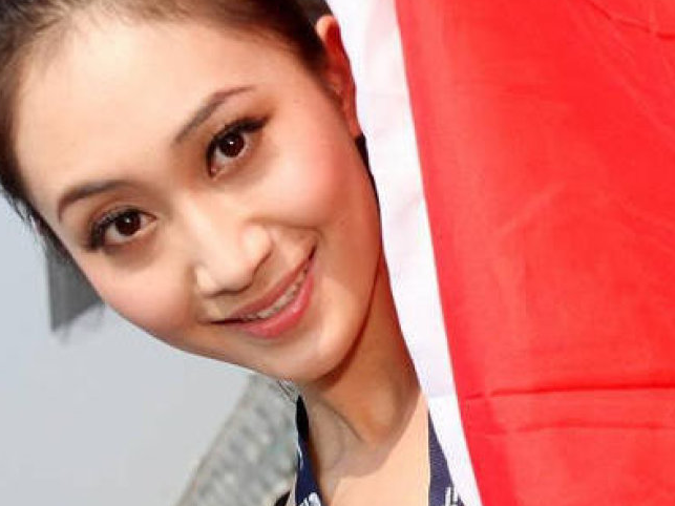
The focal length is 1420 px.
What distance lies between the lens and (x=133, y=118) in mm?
855

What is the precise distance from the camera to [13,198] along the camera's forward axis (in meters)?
1.03

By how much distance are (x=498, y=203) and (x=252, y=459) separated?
3.76 m

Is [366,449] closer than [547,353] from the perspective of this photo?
No

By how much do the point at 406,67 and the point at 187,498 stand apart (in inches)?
145

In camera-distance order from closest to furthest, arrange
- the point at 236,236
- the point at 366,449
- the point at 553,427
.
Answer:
the point at 553,427 → the point at 236,236 → the point at 366,449

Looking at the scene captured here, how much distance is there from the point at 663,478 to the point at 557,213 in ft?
0.47

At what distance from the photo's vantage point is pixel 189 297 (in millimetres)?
916

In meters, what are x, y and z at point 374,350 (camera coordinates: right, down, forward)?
(0.03, 0.07, 0.98)

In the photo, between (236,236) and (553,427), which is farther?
(236,236)

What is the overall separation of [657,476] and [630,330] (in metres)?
0.08

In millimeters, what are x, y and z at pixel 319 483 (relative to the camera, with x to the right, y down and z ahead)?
(-14, 175, 1076)

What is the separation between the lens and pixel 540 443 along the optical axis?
0.69 metres

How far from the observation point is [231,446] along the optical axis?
14.3 ft

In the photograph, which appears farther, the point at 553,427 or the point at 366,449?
the point at 366,449

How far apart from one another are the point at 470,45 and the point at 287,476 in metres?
3.86

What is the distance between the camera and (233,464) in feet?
14.2

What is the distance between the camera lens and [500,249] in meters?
0.71

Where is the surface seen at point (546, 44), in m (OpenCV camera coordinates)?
(0.11, -0.11, 0.77)

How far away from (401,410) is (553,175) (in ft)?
1.06

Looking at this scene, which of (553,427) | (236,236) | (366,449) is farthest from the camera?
(366,449)

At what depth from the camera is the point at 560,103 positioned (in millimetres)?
755

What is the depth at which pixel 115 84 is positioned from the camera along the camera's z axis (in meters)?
0.86
